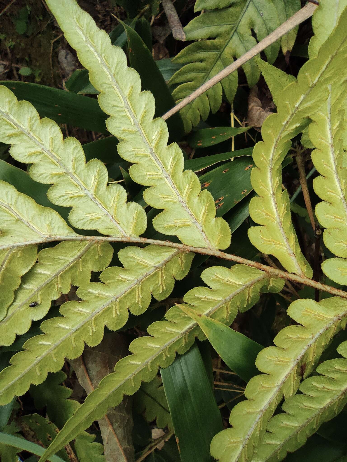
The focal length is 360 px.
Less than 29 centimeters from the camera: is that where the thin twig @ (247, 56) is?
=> yes
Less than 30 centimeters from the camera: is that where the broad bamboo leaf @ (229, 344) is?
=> yes
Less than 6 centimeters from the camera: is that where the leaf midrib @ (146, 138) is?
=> no
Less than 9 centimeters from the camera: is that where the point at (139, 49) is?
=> no
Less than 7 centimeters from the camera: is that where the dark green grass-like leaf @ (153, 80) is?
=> no
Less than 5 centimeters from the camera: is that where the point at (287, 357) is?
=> no
